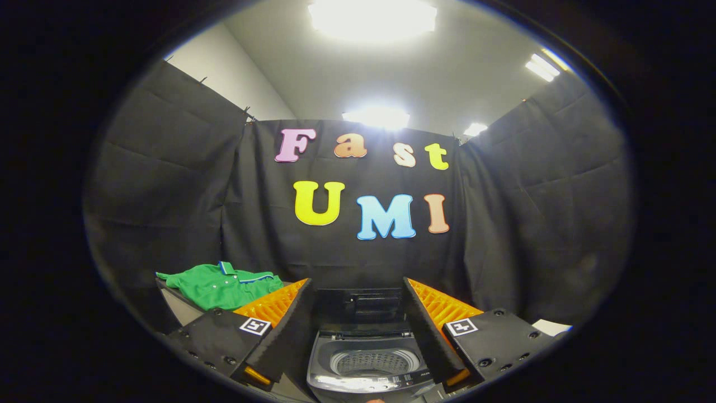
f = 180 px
Q: Straight-line distance, point (462, 114) to point (281, 145)? Answer in centimeters.
A: 273.4 centimeters
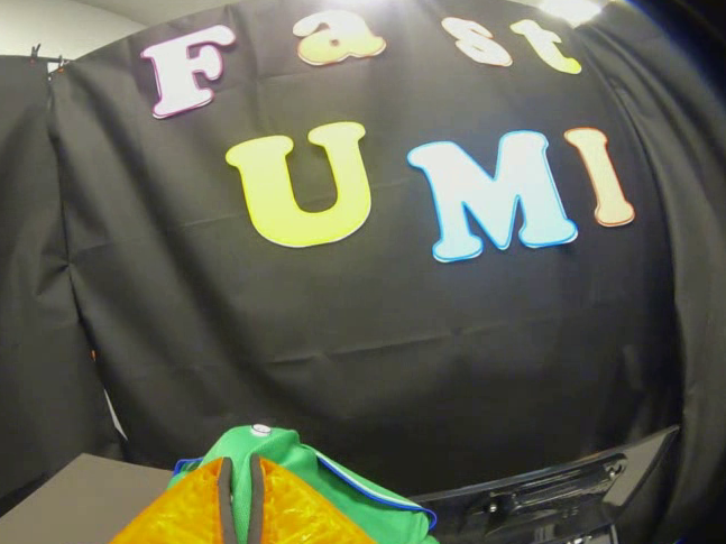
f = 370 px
Q: Straight-line distance, point (49, 150) to the grey flat panel near (60, 523)? Answer in centimeters.
A: 99.4 centimeters
